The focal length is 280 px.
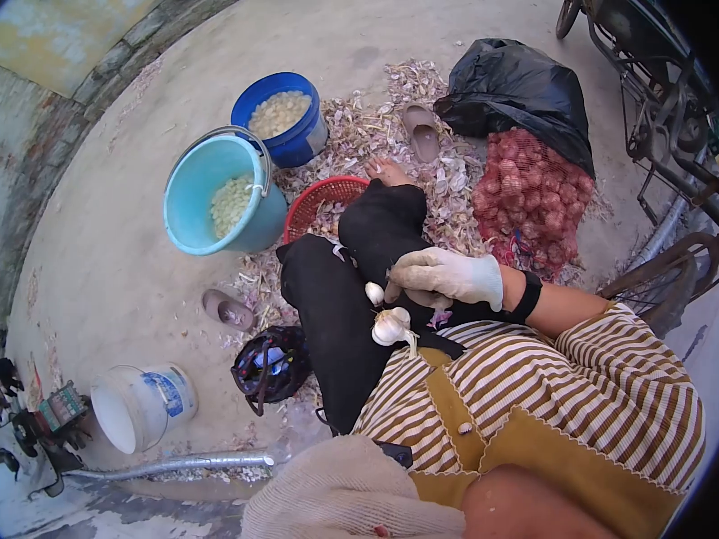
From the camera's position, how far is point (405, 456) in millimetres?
174

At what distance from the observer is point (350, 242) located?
45.3 cm

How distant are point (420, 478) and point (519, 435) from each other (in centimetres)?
8.2

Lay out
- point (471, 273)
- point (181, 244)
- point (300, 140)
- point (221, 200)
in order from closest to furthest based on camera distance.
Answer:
point (471, 273)
point (181, 244)
point (300, 140)
point (221, 200)

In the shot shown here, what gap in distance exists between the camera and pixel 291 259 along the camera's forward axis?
442 mm

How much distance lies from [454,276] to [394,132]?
695 millimetres

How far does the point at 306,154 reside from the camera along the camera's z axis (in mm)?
781

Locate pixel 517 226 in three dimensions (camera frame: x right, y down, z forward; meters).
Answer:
(0.476, -0.128, 0.723)

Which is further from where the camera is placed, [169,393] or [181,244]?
[169,393]

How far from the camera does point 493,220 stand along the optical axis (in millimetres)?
778

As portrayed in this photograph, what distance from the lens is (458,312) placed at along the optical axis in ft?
1.191

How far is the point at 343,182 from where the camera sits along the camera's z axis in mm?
778

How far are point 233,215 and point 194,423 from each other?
87.6 cm

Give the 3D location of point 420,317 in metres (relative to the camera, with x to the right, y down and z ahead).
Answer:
(0.091, 0.070, 0.398)

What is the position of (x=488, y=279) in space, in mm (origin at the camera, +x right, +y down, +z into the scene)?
(144, 10, 285)

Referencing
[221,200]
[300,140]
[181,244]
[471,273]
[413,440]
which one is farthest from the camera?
[221,200]

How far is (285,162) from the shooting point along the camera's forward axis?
31.54 inches

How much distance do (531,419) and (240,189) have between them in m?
0.911

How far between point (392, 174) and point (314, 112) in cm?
28.7

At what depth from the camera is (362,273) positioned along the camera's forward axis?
0.449m

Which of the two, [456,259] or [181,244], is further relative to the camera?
[181,244]

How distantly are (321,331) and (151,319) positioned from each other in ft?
3.276
